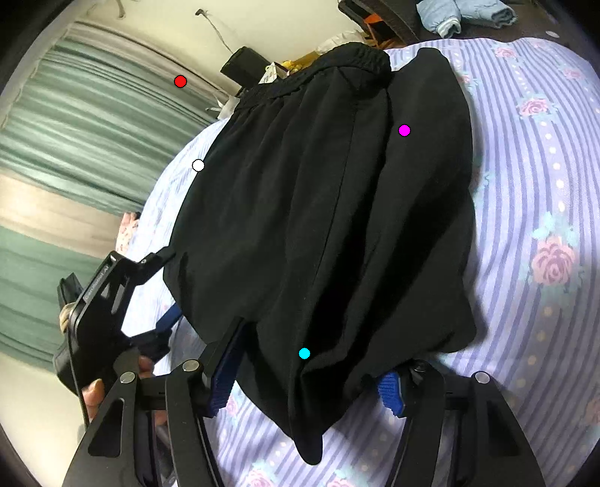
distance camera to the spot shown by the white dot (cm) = 40
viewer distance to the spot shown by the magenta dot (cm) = 9
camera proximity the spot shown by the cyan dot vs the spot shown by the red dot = spot shown by the cyan dot
